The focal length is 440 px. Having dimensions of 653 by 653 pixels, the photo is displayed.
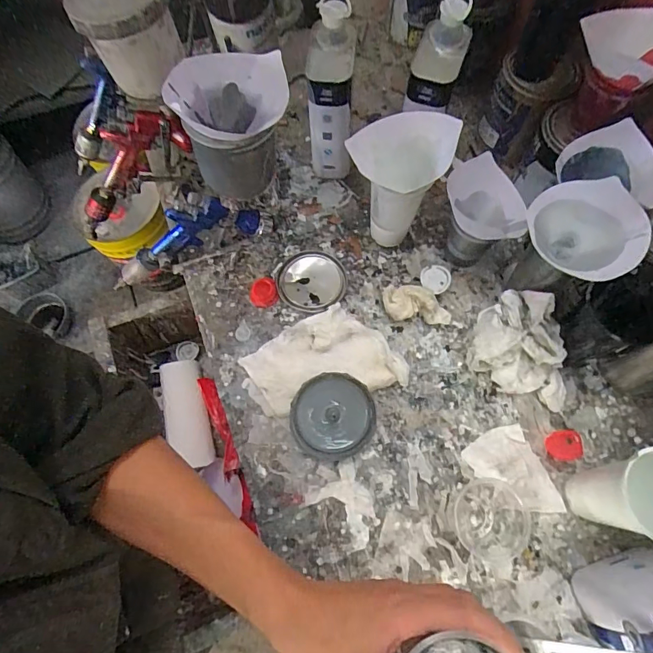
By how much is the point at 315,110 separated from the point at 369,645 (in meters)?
0.601

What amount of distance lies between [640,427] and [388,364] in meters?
0.334

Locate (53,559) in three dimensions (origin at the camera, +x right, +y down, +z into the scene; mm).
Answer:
(-168, 143, 269)

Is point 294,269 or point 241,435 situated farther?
point 294,269

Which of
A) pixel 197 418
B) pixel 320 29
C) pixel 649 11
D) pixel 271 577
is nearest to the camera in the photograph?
pixel 271 577

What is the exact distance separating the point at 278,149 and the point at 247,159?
0.336m

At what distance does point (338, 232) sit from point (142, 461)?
18.34 inches

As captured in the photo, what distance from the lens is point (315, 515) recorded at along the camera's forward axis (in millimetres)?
530

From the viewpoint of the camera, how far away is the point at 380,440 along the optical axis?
0.552m

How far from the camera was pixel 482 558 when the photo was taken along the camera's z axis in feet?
1.659

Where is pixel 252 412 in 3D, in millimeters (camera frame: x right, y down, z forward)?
(-97, 113, 577)

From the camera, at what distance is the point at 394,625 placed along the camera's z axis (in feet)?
0.876

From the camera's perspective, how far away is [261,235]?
649 millimetres

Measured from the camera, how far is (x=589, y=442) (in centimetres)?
55.5

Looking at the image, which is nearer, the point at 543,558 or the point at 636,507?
the point at 636,507

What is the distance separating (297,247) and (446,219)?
24.1 centimetres

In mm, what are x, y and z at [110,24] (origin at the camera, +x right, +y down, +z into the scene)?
(-212, -296, 429)

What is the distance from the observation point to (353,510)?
20.81 inches

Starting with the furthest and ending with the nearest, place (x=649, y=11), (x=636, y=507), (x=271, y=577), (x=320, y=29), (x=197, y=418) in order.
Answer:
(x=197, y=418) → (x=320, y=29) → (x=649, y=11) → (x=636, y=507) → (x=271, y=577)

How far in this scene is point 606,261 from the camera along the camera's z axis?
485 mm

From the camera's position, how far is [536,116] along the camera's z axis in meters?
0.628

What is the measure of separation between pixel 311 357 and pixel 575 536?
37.9 cm

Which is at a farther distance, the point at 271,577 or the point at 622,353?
the point at 622,353
